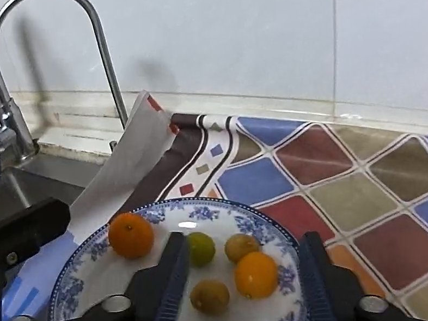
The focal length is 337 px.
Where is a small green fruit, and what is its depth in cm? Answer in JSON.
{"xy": [201, 249], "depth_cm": 27.0}
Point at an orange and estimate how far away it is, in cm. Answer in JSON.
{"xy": [130, 235], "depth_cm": 27.1}
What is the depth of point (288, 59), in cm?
36.0
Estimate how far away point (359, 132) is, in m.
0.351
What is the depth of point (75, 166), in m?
0.456
